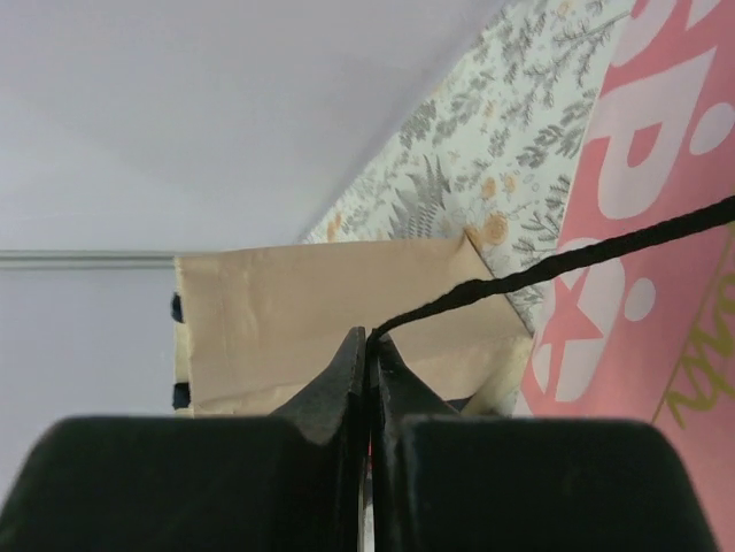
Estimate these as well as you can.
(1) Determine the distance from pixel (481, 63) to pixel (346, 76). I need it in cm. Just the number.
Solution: 14.2
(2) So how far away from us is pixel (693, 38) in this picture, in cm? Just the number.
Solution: 20.3
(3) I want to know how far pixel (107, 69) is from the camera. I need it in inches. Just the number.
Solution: 16.2
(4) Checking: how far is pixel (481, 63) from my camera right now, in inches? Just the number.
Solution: 16.1
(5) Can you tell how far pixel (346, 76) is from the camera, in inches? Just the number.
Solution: 18.5
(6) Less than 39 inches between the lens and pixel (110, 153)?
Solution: yes
